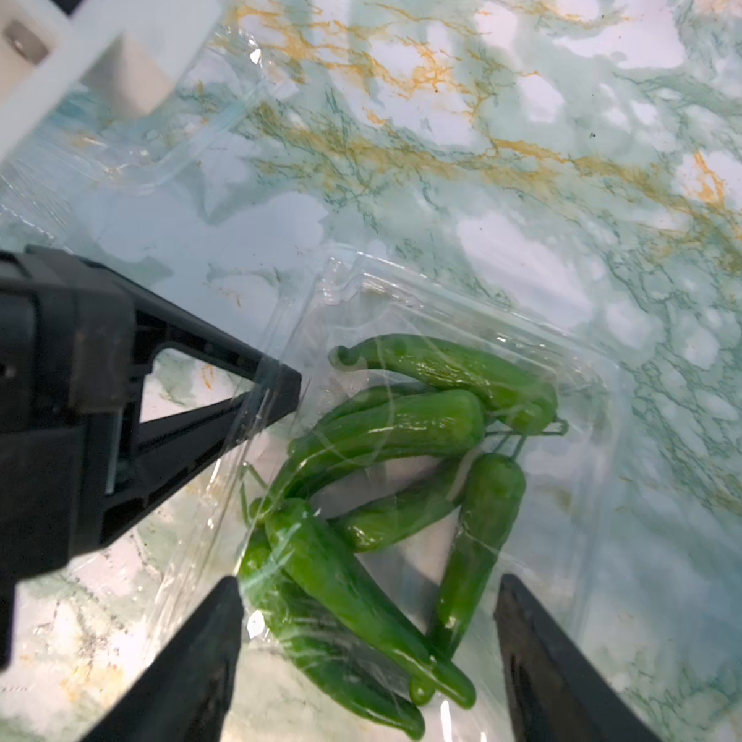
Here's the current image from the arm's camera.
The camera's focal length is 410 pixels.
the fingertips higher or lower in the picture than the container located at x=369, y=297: lower
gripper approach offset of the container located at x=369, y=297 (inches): 6
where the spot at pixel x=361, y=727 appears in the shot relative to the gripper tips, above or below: below
